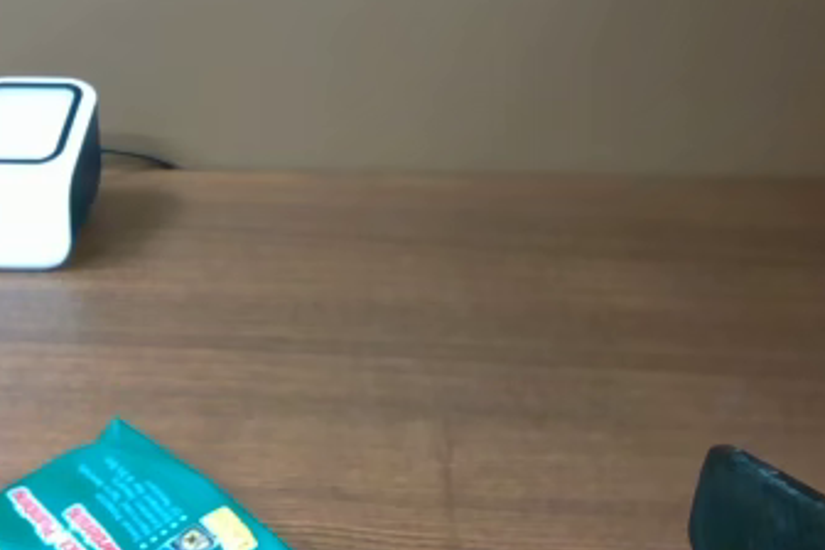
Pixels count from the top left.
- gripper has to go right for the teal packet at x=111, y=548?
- No.
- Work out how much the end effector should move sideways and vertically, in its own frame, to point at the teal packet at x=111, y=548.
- Left 7.1 cm / down 16.2 cm.
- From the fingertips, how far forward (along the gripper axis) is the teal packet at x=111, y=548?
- Around 13.2 cm.
